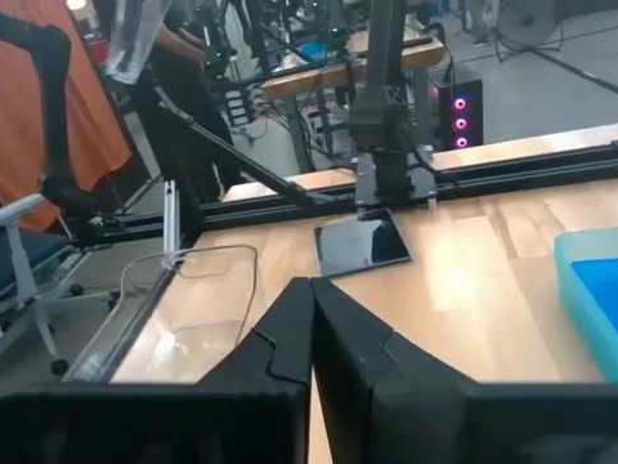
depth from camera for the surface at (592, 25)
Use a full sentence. Along the camera's viewing axis, the surface at (592, 25) is 463.3 cm out.
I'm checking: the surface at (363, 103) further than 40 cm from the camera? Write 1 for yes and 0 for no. 1
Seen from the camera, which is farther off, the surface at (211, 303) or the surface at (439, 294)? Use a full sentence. Of the surface at (211, 303) and the surface at (439, 294), the camera is farther from the surface at (211, 303).
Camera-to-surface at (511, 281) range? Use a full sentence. The surface at (511, 281) appears at a camera distance of 48.7 cm.
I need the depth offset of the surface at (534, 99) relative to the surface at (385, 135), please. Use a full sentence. The surface at (534, 99) is farther from the camera than the surface at (385, 135) by 281.6 cm.
